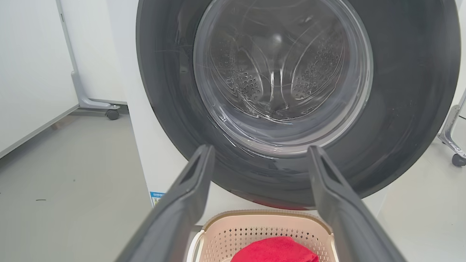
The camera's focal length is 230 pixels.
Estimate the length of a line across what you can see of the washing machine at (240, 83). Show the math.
Actual span ≈ 50.7 cm
Edges: (124, 83), (455, 83)
Span in pixels = 455 − 124 = 331 px
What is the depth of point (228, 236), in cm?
51.9
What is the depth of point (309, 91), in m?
0.453
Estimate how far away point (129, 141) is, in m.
0.960
